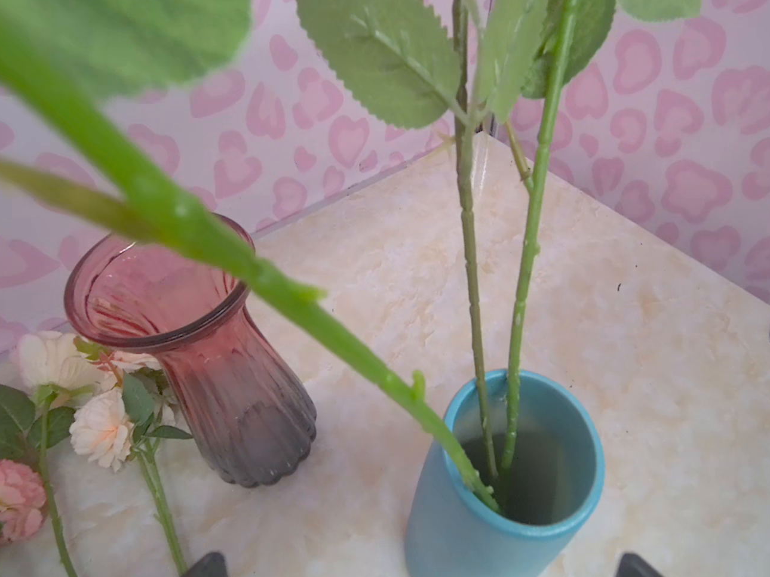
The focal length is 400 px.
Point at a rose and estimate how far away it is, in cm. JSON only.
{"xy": [0, 485], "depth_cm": 32.6}
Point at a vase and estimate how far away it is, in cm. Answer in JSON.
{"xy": [191, 333], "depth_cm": 20.5}
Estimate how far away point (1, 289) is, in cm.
43.7
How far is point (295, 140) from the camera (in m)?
0.556
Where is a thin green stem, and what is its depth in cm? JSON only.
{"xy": [530, 249], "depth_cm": 15.9}
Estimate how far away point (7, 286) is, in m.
0.438
